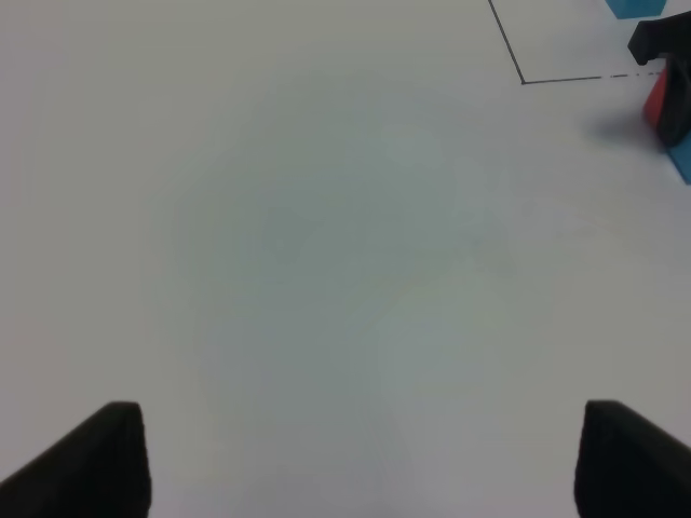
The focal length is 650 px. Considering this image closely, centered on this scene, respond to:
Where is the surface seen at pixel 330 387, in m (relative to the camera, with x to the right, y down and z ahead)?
(-0.012, 0.071, 0.370)

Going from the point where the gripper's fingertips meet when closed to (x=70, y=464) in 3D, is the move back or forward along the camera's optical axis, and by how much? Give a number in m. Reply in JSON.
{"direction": "back", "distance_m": 0.026}

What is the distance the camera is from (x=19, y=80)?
0.507 meters

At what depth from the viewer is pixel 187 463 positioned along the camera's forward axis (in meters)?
0.343

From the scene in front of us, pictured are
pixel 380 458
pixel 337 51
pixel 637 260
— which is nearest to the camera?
pixel 380 458

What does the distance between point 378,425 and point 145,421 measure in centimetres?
12.6

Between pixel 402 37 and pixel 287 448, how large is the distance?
1.192ft

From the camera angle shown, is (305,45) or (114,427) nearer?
(114,427)

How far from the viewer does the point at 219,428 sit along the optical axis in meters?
0.354

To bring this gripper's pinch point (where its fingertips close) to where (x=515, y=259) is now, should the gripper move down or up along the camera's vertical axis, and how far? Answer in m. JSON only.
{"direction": "up", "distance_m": 0.032}

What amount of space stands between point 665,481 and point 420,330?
0.962 ft

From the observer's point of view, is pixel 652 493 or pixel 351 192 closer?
pixel 652 493

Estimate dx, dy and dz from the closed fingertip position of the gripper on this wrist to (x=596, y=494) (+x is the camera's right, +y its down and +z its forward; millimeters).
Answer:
(43, 13, 1)

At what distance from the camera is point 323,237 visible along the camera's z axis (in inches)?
17.03

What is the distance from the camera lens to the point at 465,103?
0.511 meters

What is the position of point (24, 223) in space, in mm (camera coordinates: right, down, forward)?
(-213, -25, 430)

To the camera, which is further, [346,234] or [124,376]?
[346,234]

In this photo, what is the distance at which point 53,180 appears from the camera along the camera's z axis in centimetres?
45.1

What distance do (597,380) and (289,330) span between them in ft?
0.591

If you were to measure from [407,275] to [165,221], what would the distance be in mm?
164

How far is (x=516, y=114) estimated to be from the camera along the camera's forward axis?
1.655 ft

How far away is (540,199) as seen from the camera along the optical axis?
458 mm

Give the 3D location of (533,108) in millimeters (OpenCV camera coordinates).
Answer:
(141, -120, 509)

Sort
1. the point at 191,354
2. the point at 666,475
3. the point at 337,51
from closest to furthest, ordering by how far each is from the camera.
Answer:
1. the point at 666,475
2. the point at 191,354
3. the point at 337,51

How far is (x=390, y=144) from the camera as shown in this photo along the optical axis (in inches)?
19.05

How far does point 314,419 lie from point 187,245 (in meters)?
0.145

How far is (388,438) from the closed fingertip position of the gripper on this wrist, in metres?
0.239
